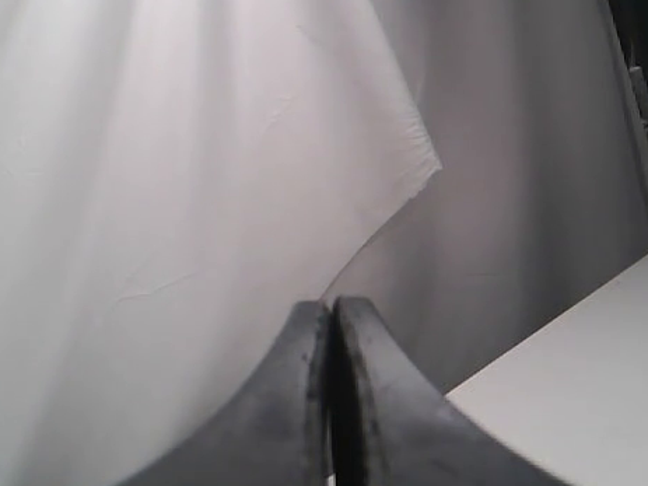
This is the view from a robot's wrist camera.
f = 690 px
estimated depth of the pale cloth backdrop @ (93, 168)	31.4 inches.
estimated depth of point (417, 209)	36.7 inches.
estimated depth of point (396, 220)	36.5 inches.
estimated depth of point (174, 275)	33.1 inches.
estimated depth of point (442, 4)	35.8 inches.
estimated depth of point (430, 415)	3.2 inches.
